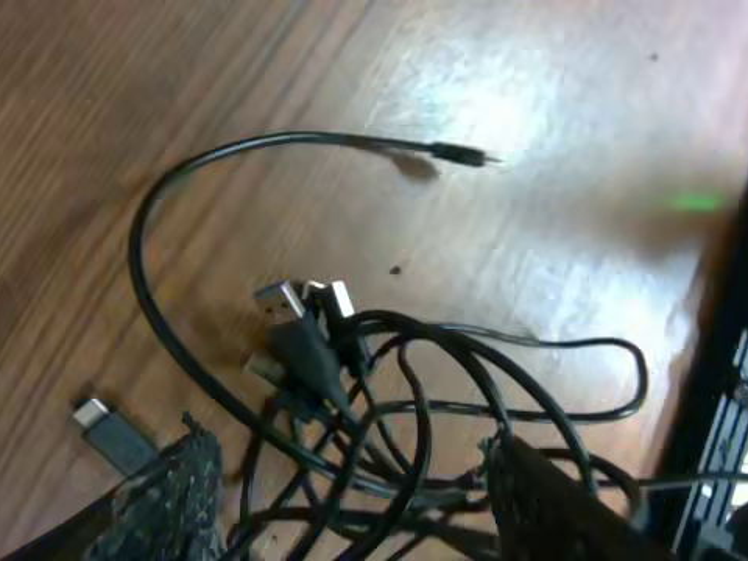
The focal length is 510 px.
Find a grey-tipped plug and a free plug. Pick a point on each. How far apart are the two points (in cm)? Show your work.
Grey-tipped plug: at (108, 429), depth ≈ 15.8 cm
Free plug: at (466, 155), depth ≈ 21.8 cm
Difference across the image ≈ 16.0 cm
Depth difference = 21.8 - 15.8 = 6.0 cm
Total distance = √(difference across the image² + depth difference²) = √(16.0² + 6.0²) = 17.1 cm
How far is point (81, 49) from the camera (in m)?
0.147
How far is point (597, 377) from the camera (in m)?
0.288
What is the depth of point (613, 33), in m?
0.269
